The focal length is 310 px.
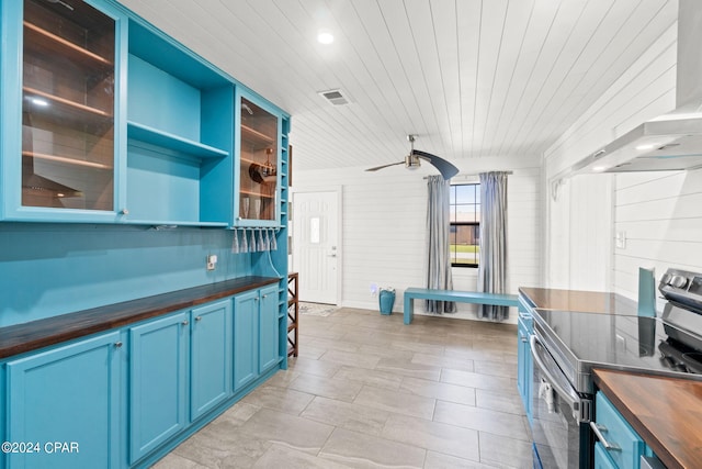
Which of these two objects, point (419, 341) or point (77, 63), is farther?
point (419, 341)

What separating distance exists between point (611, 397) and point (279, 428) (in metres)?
2.06

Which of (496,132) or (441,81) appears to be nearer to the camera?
(441,81)

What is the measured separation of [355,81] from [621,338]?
2370mm

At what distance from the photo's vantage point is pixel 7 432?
48.9 inches

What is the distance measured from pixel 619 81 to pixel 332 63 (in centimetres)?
219

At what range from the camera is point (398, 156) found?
498 centimetres

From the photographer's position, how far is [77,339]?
1480mm

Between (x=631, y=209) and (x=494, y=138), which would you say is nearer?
(x=631, y=209)

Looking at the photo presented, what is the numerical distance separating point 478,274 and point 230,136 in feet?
13.6

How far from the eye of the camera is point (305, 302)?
616 cm

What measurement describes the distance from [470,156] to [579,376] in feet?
14.3

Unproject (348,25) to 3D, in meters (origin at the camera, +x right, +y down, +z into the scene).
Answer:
(-0.02, -1.23, 1.83)

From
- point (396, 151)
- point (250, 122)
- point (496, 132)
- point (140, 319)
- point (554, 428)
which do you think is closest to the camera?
point (554, 428)

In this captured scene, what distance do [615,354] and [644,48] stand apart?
2006 mm

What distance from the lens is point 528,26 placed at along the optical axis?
70.9 inches

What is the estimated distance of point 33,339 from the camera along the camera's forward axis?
1324mm

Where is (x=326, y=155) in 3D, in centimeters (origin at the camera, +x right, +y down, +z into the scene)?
(-39, -126, 494)

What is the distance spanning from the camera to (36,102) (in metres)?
1.43

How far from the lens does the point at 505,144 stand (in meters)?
4.26

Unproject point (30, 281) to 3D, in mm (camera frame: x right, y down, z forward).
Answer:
(-1657, 244, 1601)

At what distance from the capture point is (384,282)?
564 centimetres

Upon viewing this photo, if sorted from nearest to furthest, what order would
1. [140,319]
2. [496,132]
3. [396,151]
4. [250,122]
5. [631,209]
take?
[140,319] < [631,209] < [250,122] < [496,132] < [396,151]
